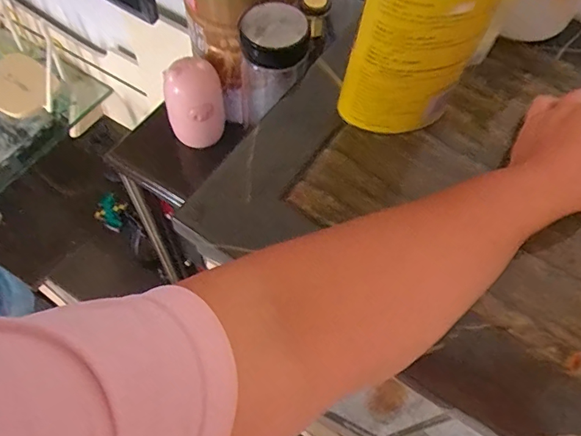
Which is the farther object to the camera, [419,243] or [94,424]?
[419,243]

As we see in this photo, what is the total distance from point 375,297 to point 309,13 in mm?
315

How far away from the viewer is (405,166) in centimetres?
40.7

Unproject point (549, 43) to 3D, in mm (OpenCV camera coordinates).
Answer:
(259, -175, 475)

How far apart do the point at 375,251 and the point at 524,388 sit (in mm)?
150

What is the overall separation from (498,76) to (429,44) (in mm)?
173

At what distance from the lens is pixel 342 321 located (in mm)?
269

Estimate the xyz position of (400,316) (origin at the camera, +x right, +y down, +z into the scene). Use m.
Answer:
(0.065, 0.058, 0.283)

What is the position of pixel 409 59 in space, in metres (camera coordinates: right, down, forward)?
(0.084, -0.112, 0.334)

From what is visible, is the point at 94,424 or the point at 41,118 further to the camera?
the point at 41,118

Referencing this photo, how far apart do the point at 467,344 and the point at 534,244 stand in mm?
100

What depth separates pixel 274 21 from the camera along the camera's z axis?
0.425 metres

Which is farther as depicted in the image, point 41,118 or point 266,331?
point 41,118

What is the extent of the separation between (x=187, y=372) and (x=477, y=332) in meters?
0.216

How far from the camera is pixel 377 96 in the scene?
37.3 centimetres

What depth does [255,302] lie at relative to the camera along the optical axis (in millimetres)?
258

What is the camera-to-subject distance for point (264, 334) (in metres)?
0.253

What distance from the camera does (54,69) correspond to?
114.1 cm

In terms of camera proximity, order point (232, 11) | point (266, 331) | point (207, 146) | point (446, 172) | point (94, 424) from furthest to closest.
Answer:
point (207, 146)
point (232, 11)
point (446, 172)
point (266, 331)
point (94, 424)

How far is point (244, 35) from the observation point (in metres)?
0.424

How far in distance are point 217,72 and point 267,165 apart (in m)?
0.172

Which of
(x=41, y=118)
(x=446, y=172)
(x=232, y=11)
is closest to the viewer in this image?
(x=446, y=172)

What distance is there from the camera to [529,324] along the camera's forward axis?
0.341m
